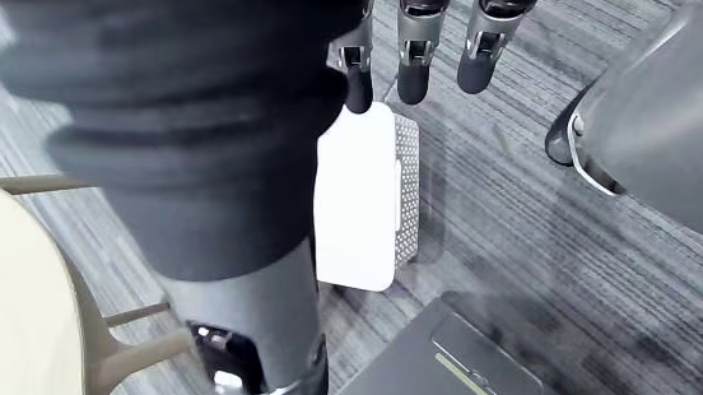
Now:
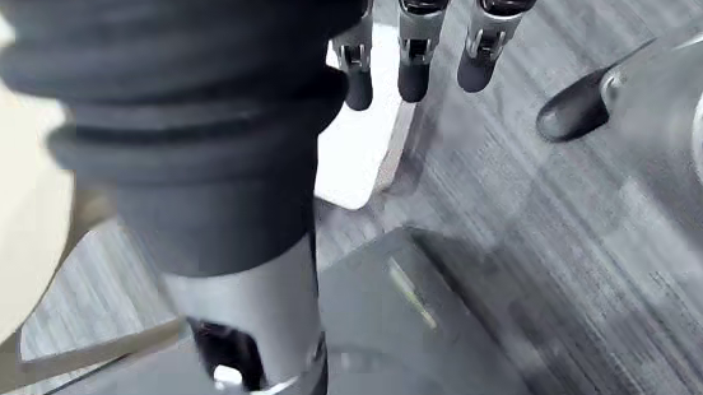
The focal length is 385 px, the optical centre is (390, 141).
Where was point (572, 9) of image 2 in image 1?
[546, 29]
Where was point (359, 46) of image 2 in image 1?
on the gripper
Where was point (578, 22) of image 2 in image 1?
[557, 40]
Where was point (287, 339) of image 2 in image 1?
on the gripper
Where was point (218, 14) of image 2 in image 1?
on the gripper
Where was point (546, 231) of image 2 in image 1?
[596, 265]
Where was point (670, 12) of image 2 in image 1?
[648, 3]
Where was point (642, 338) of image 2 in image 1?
out of view
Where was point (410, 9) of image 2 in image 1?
on the gripper
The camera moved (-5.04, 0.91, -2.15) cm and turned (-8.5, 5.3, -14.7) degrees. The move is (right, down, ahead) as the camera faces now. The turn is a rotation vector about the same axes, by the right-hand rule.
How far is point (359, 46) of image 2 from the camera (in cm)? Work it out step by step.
Match in image 1: it moves with the camera, so can't triangulate
Estimated depth ~ 15.3 cm
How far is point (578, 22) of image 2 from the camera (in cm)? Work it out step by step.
Match in image 1: (557, 40)
Lens distortion: small
Corrected for the turn = (557, 40) rotated by (8.5, -5.3, 14.7) degrees = (550, 24)
Shift in x = 550 - 578 = -28 px
Pixels from centre = 550 - 390 = 160 px
Depth = (focal length * move right - pixels from centre * move ahead) / shift = (385 * (-5.04) - 160 * (-2.15)) / (-28) = (-1940.4 - (-344)) / (-28) = -1596.4 / (-28) = 57.0 cm
